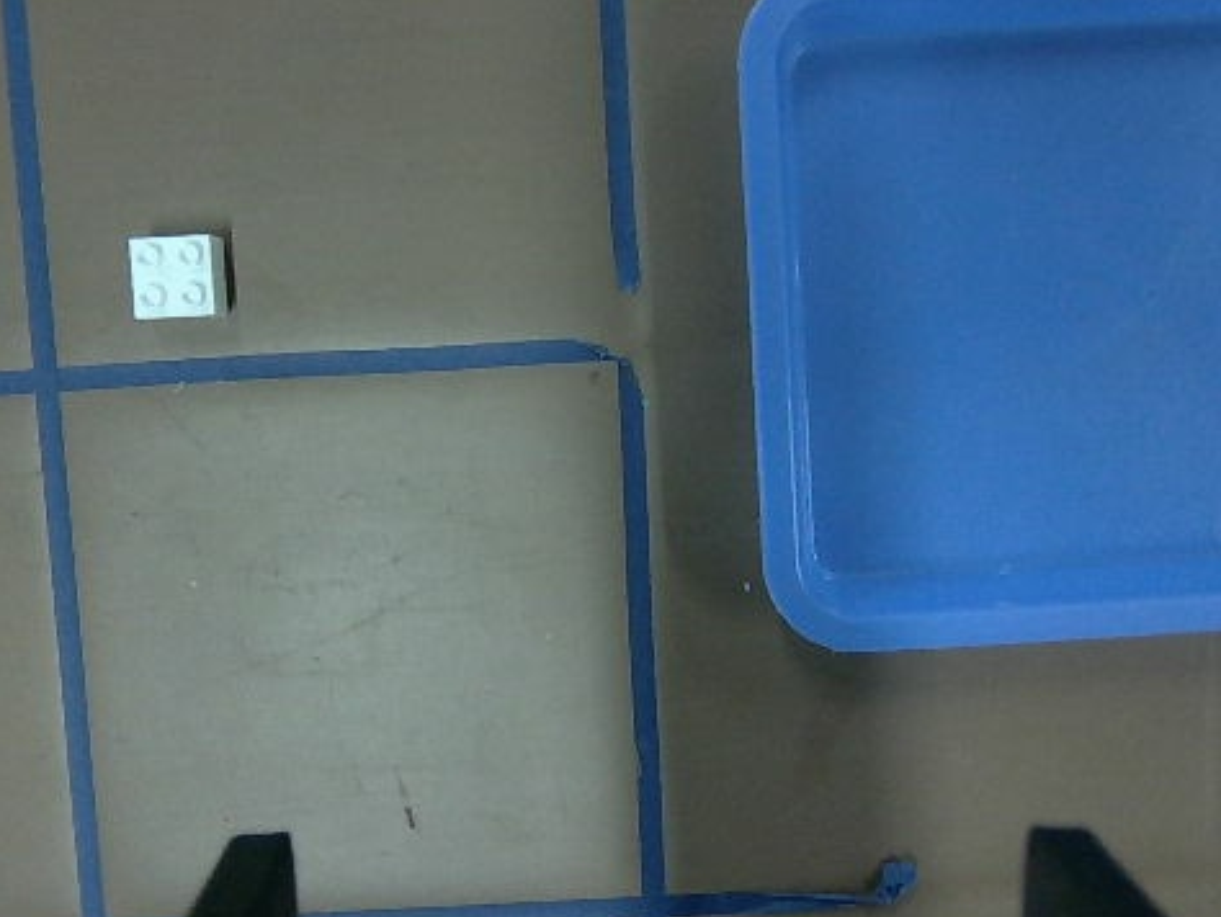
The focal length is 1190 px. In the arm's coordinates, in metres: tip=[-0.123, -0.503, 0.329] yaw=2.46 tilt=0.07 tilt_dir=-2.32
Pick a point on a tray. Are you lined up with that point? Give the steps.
Tray: pixel (1067, 189)
Going straight down, the gripper lands at: (606, 515)
Error right in the image ≈ 0.189 m
Error up in the image ≈ 0.131 m
Image right, in the arm's axes = (cos(yaw), sin(yaw)) = (cos(2.46), sin(2.46)) = (-0.777, 0.630)
Image up, in the arm's axes = (-sin(yaw), cos(yaw)) = (-0.630, -0.777)
Move = error right × image right + error up × image up = 0.189 × (-0.777, 0.630) + 0.131 × (-0.630, -0.777) = (-0.229, 0.017) m
Target = tip + move = (-0.123, -0.503) + (-0.229, 0.017) = (-0.352, -0.486) m
Distance to move = √((-0.229)² + 0.017²) = 0.230 m
Lined up (within 0.02 m)? 0.230 ≥ 0.02, so no
